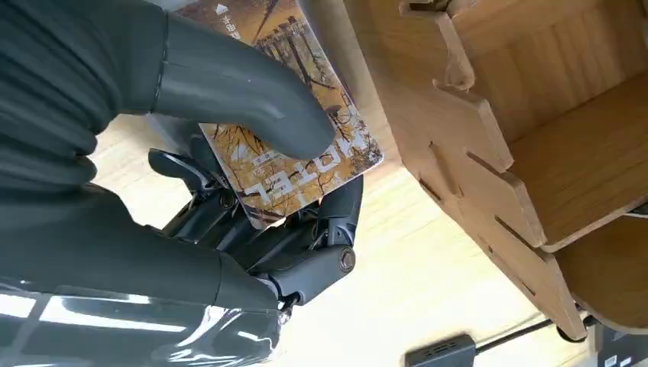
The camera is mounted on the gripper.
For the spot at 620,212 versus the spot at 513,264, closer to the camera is the spot at 620,212.
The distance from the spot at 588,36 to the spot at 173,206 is 23 cm.
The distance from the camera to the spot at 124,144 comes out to 18 cm.
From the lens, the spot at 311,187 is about 12 cm away.
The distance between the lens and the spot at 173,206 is 20 cm.
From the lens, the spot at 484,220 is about 13 cm away.
